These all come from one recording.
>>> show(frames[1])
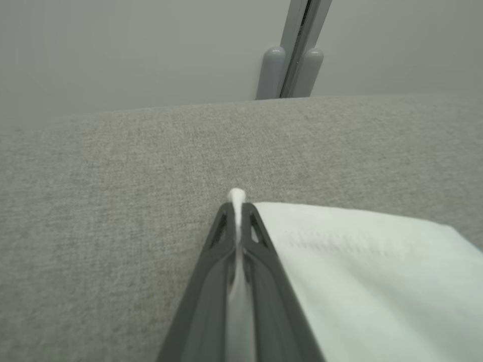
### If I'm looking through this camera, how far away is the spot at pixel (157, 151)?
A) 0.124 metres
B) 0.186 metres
A)

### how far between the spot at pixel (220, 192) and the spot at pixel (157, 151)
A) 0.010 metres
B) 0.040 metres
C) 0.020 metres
B)

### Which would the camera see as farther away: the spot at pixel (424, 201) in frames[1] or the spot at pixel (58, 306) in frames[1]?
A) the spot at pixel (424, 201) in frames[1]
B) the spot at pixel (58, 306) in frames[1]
A)

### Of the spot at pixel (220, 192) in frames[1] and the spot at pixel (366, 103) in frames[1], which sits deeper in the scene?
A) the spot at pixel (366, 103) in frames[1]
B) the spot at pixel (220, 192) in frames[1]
A)

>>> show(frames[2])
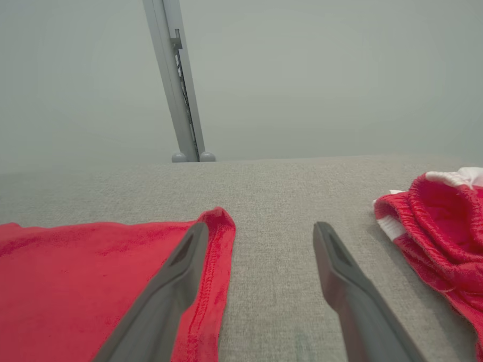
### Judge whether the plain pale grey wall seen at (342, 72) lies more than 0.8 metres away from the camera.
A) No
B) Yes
A)

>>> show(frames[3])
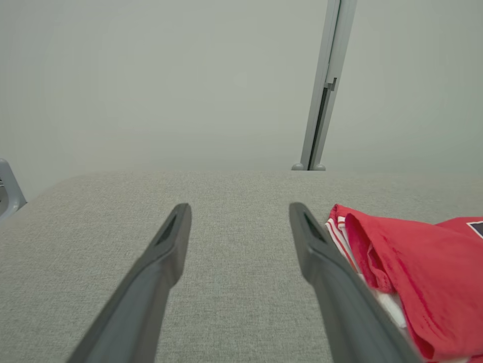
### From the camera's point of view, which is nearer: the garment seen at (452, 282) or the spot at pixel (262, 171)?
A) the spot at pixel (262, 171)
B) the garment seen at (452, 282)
B)

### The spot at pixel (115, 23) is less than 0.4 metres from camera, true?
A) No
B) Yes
A)

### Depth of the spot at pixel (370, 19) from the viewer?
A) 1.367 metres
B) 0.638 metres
B)

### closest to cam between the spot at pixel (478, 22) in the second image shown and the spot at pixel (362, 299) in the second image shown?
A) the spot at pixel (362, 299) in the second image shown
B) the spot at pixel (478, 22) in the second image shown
A)

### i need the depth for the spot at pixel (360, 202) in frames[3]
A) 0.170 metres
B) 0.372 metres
B)

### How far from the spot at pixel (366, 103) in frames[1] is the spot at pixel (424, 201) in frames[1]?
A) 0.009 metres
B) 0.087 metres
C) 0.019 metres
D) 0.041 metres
B)

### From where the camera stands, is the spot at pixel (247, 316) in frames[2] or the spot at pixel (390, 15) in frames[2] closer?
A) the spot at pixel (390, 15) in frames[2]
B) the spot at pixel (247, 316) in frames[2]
B)

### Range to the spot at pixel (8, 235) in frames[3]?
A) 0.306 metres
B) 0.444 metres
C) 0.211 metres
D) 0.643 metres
A)

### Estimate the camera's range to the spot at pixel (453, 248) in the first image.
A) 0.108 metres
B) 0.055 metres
A)

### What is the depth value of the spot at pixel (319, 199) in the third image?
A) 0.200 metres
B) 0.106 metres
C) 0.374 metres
C)

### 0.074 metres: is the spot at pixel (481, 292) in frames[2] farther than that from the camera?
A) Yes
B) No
A)

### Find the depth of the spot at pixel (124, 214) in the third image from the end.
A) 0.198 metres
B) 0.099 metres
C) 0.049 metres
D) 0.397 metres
B)

